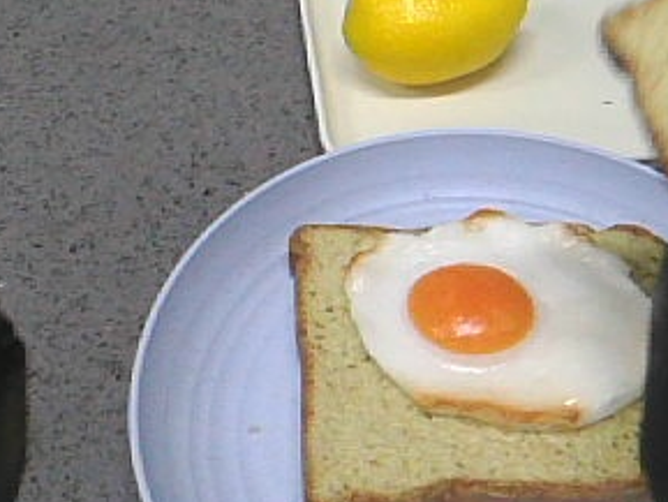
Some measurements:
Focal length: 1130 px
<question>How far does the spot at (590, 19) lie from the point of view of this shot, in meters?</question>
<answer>0.538</answer>
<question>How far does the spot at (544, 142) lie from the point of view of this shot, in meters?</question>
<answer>0.432</answer>
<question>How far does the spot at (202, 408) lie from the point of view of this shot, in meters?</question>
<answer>0.376</answer>
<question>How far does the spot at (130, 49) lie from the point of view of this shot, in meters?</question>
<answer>0.530</answer>
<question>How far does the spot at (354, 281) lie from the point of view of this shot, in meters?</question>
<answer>0.387</answer>
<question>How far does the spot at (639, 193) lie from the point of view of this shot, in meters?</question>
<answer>0.418</answer>
